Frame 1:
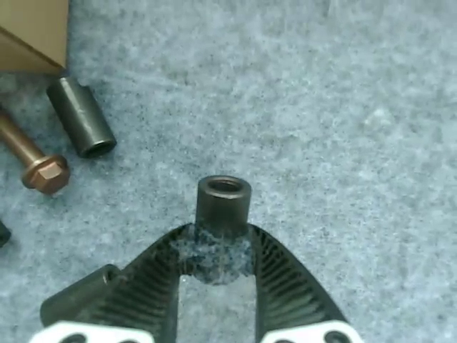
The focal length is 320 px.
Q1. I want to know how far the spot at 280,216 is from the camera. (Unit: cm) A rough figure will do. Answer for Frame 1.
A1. Close to 15 cm.

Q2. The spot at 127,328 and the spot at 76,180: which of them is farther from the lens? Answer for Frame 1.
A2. It would be the spot at 76,180.

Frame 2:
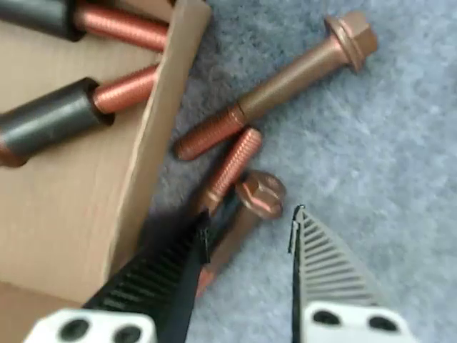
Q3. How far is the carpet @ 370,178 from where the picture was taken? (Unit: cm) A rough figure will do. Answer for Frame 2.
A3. It's 12 cm away.

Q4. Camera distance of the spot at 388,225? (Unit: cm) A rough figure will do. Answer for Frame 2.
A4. Looks like 13 cm.

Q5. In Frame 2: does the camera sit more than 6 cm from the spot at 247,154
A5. yes

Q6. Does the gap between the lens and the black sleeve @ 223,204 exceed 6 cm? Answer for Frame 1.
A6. yes

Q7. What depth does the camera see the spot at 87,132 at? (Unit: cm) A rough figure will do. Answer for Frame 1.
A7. Roughly 14 cm from the viewpoint.

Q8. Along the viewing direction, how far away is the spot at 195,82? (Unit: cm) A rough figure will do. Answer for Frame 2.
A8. Its depth is about 12 cm.

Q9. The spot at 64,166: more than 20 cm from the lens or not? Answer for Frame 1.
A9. no

